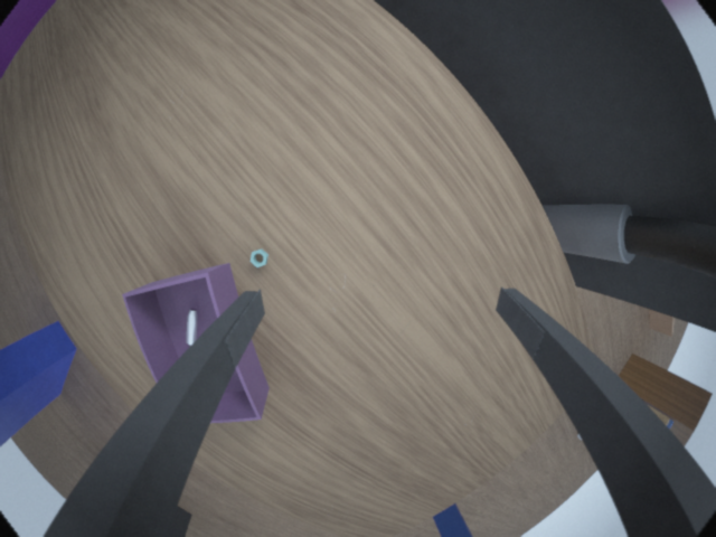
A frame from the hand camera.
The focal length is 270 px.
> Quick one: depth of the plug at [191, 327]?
19.8 centimetres
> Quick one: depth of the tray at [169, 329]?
20.4 centimetres
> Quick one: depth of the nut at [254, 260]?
20.5 centimetres
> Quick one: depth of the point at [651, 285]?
26.5 centimetres
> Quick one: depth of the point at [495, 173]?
22.7 centimetres
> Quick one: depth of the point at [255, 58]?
17.8 centimetres
